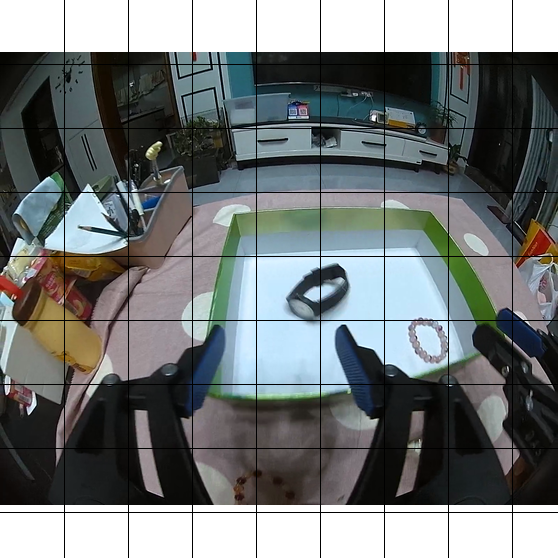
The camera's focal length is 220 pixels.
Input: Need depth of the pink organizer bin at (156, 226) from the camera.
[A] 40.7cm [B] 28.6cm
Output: B
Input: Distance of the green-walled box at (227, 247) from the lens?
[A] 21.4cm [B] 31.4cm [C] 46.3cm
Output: A
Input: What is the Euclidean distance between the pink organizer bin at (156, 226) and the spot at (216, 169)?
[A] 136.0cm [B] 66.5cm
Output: A
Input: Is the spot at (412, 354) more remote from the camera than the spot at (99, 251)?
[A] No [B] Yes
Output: A
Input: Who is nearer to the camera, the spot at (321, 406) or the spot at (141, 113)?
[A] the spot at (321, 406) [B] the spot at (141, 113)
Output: A
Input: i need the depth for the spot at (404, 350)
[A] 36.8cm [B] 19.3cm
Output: B
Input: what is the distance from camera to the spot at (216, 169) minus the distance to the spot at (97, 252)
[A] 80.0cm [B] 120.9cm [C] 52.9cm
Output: B
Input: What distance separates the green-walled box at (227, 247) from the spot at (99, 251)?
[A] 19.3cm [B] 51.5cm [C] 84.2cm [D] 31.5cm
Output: A
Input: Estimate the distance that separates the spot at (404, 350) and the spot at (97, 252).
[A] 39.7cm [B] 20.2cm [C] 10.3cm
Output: A
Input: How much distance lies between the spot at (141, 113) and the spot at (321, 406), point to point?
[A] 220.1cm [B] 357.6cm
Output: B
